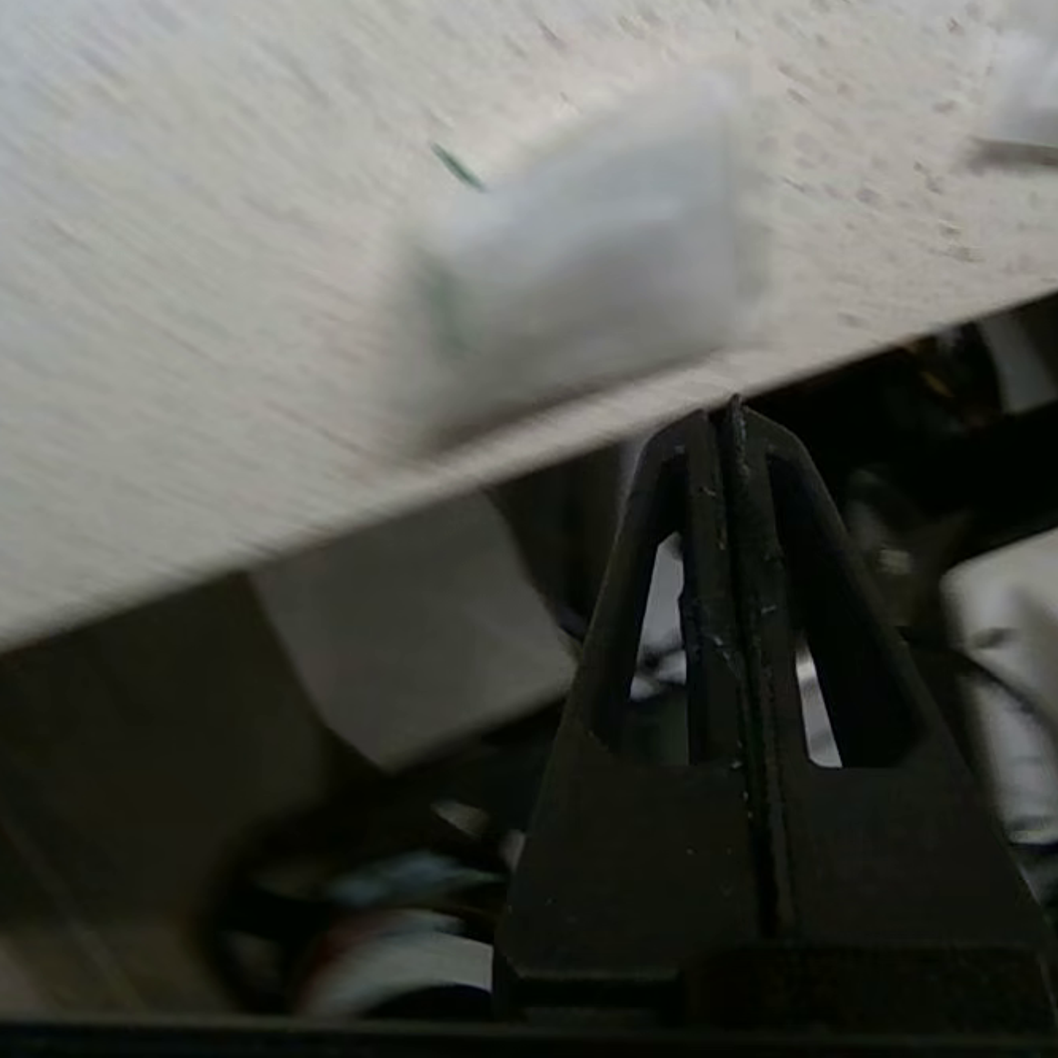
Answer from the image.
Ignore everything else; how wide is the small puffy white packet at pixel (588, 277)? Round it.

8 centimeters

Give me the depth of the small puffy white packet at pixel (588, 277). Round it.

25 centimeters

